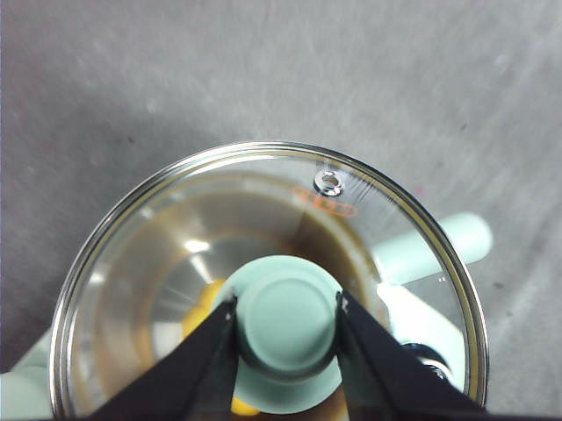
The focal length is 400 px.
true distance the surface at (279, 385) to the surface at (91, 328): 76 millimetres
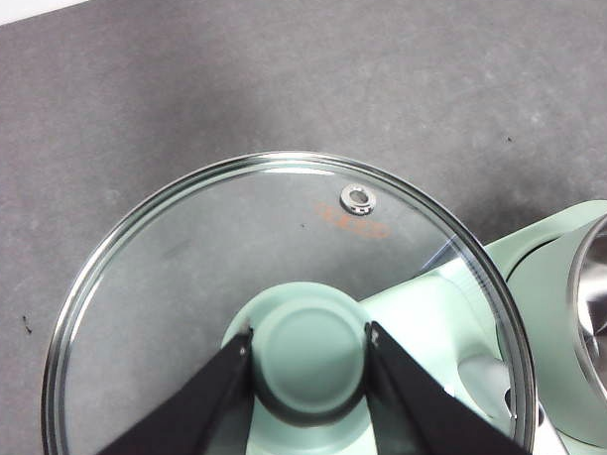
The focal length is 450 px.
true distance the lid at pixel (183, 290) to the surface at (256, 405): 275 millimetres
